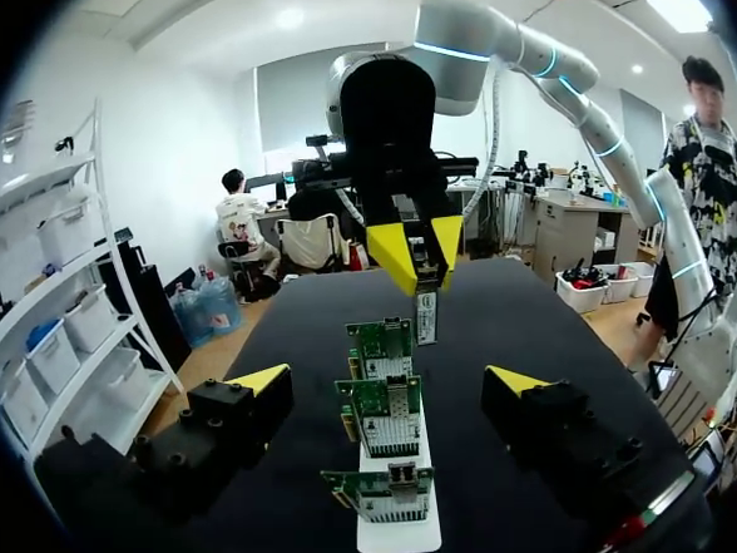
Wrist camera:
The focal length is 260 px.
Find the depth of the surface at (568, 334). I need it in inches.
Roughly 14.7 inches from the viewpoint.
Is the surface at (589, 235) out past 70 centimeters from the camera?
yes
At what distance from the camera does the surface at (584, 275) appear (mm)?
The depth is 1523 millimeters.
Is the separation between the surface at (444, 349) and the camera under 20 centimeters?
no
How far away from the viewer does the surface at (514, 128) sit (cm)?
I'd say 240.3 centimeters.
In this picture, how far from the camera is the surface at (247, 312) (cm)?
Roughly 213.2 centimeters from the viewpoint.
